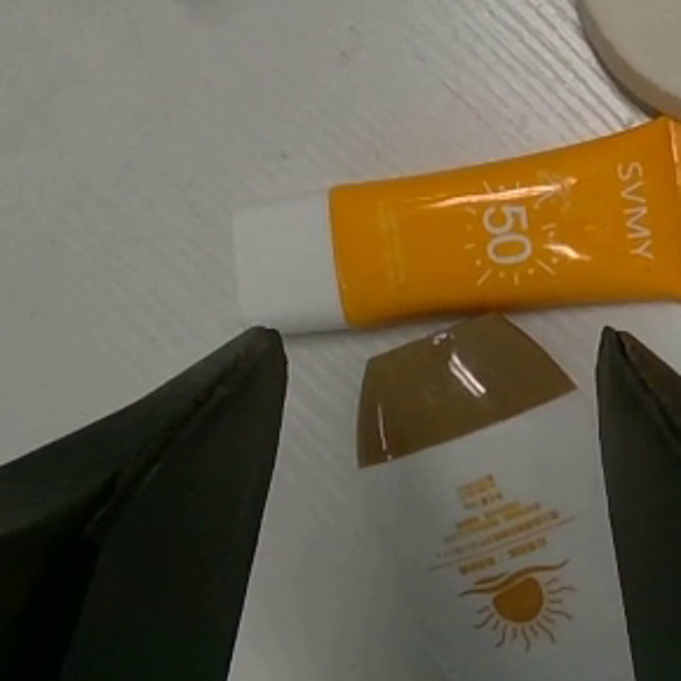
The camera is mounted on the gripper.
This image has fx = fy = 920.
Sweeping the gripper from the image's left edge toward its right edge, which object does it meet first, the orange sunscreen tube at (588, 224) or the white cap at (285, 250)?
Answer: the white cap
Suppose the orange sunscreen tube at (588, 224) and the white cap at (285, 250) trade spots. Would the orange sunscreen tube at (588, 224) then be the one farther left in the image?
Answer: yes
